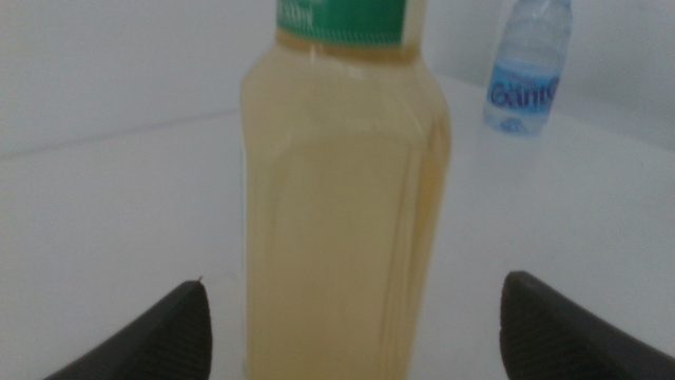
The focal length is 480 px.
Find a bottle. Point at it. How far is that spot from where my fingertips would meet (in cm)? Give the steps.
Where the fingertips would meet: pixel (357, 307), depth ≈ 11.9 cm
Bottle: pixel (533, 46), depth ≈ 44.4 cm
Forward = object depth - fingertip depth = 44.4 - 11.9 = 32.5 cm
Right of the fingertips ≈ 17.3 cm
Down from the fingertips ≈ -16.3 cm
Total distance = √(forward² + right² + down²) = √(32.5² + 17.3² + (-16.3)²) = 40.3 cm
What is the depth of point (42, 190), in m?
0.309
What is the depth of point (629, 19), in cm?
59.4
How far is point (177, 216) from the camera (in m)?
0.298
